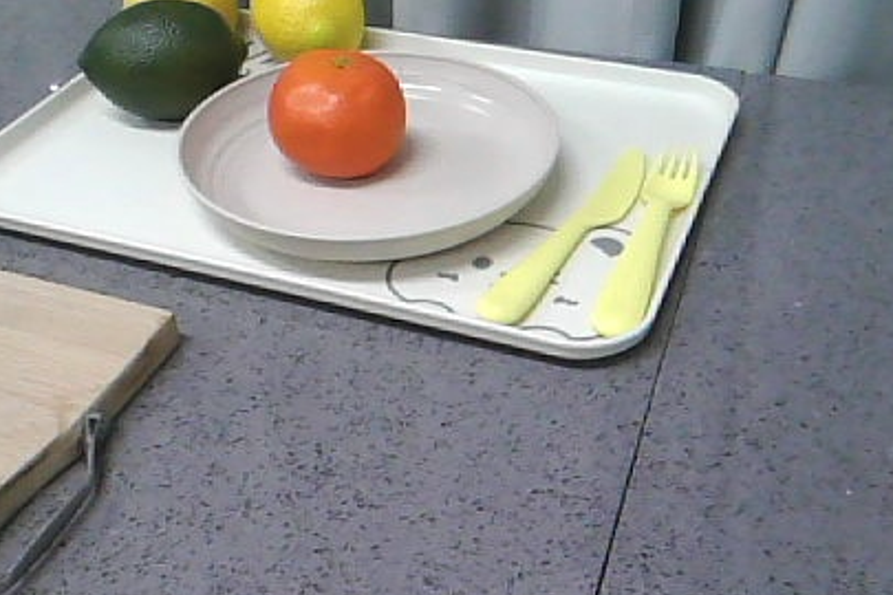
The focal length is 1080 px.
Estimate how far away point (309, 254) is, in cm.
50.3
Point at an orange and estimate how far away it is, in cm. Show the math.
Location: (334, 100)
Opposite edges: (270, 113), (404, 113)
Size in the image = 404 − 270 = 134 px
True size ≈ 6.8 cm
Depth = focal length × true size ÷ size in the image = 1080 × 6.8 ÷ 134 = 54.8 cm
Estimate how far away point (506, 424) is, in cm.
43.9
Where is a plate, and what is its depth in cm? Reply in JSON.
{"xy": [477, 155], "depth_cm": 58.5}
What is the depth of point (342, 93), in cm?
53.9
